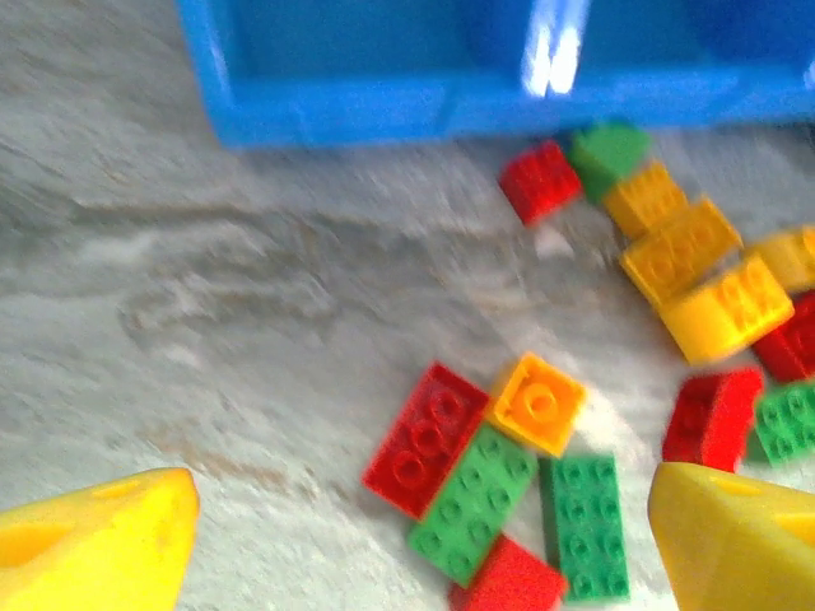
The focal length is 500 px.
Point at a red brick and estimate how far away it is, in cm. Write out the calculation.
Position in the image: (424, 439)
Edge pixels: (388, 502), (464, 379)
Size in the image = √((464 - 388)² + (502 - 379)²) = 145 px
Actual size ≈ 6.4 cm
Distance from the camera = focal length × actual size / size in the image = 500 × 6.4 / 145 = 22.1 cm
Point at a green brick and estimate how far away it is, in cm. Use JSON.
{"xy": [475, 503], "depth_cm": 22.3}
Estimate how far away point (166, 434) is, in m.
0.233
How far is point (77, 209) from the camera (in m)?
0.251
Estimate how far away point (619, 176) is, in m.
0.257
